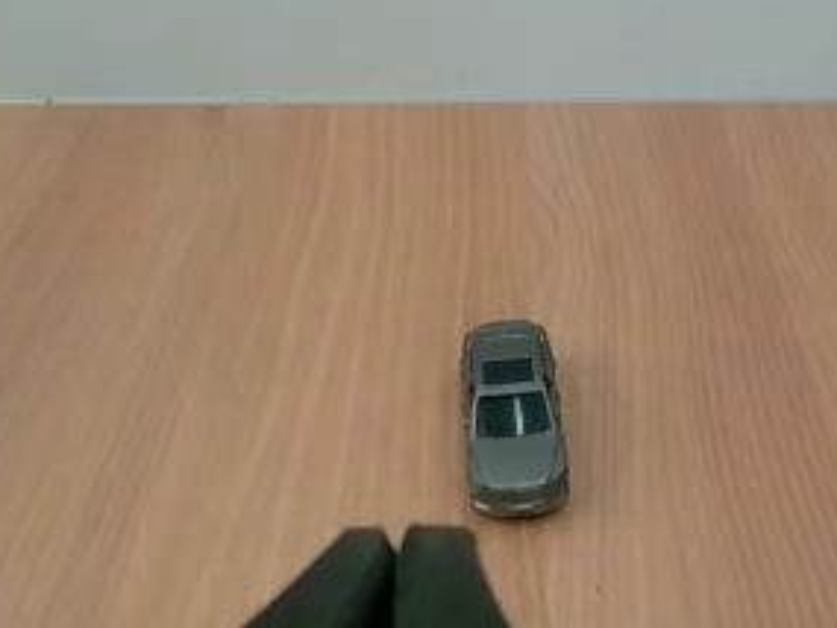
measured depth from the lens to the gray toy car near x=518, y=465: 29.2 cm.
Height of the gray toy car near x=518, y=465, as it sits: 2.1 cm.
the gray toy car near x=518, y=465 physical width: 2.4 cm.
